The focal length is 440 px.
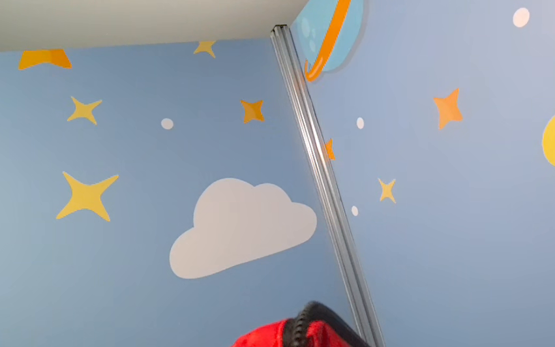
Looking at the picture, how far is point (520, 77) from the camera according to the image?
533mm

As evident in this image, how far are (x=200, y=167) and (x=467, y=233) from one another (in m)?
0.51

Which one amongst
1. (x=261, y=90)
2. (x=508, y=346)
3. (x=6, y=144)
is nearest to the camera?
(x=508, y=346)

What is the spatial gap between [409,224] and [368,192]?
117mm

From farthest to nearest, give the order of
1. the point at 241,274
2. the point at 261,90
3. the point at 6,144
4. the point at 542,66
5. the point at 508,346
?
1. the point at 261,90
2. the point at 241,274
3. the point at 6,144
4. the point at 508,346
5. the point at 542,66

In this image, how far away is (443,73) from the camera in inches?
25.17

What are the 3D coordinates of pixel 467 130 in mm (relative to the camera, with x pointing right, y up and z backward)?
(281, 58, -617)

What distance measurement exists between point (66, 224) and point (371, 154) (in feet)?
1.77

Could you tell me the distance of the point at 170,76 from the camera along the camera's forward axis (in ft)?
2.95

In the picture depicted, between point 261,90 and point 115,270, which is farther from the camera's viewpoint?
point 261,90

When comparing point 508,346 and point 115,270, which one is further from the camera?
point 115,270

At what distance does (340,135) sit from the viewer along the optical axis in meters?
0.90

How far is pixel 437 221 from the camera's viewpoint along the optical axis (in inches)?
27.73

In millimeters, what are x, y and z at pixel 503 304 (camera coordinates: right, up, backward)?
(342, -184, -612)

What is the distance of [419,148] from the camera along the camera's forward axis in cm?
71.0

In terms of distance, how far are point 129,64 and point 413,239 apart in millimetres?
608

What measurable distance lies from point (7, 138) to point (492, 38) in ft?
2.46

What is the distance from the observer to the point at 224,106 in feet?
3.05

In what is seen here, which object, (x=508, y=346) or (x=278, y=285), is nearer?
(x=508, y=346)

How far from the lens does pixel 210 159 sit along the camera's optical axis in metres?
0.89

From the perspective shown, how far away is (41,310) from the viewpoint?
71.6cm

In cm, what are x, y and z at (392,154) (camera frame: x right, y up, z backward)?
(21.1, 3.1, -77.4)

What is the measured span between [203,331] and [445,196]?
483mm
